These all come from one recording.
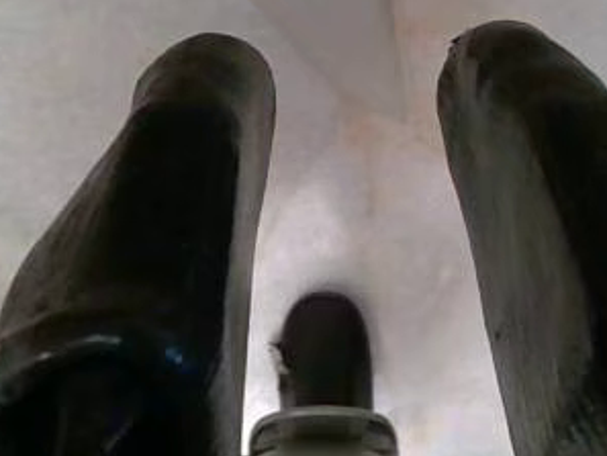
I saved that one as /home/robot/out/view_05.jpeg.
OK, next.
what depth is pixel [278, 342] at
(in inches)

around 26.0 inches

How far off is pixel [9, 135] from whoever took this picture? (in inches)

around 26.8 inches

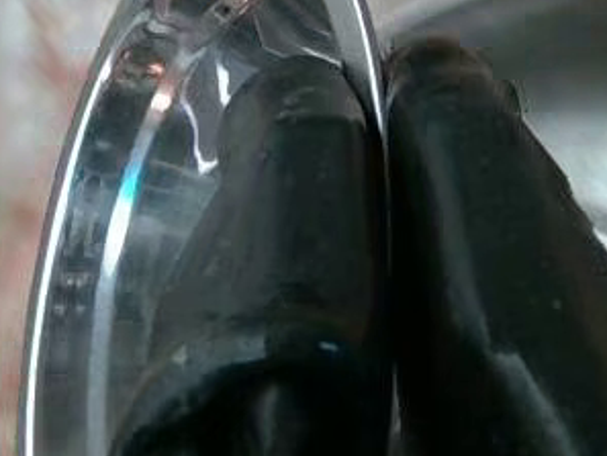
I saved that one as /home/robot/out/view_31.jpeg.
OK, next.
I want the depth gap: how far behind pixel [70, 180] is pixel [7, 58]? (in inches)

around 12.8 inches

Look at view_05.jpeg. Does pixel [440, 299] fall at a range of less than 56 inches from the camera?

yes

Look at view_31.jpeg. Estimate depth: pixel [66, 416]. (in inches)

around 7.8 inches

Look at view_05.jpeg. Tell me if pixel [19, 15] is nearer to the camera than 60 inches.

yes

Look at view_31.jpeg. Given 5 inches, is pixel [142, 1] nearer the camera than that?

no

